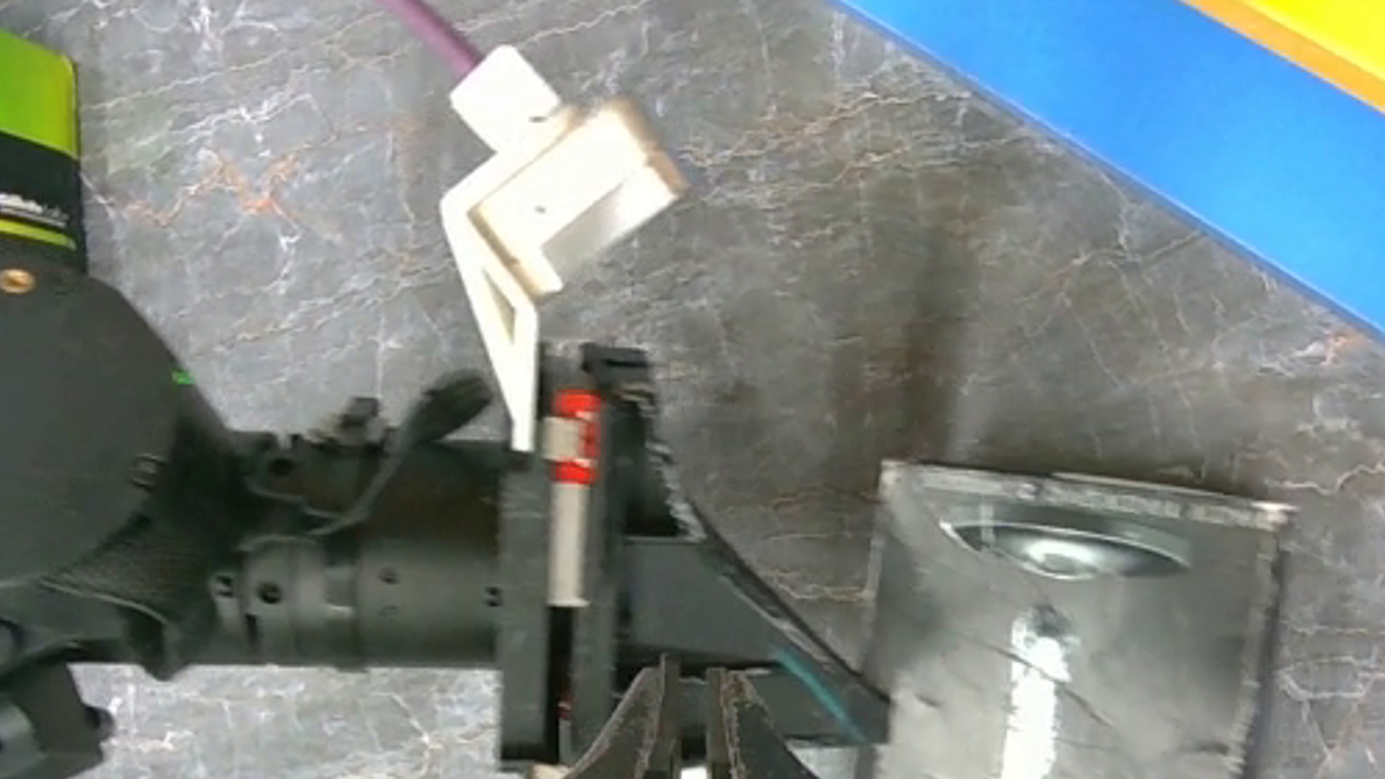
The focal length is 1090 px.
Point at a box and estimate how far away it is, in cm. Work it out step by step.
Location: (1074, 630)
Opposite edges: (869, 669), (1260, 699)
Apparent size = √((1260 - 869)² + (699 - 669)²) = 392 px
Actual size ≈ 9.7 cm
Depth = focal length · actual size / apparent size = 1090 · 9.7 / 392 = 27.0 cm
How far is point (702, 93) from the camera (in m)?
0.36
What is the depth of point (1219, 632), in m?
0.27
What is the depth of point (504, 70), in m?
0.24
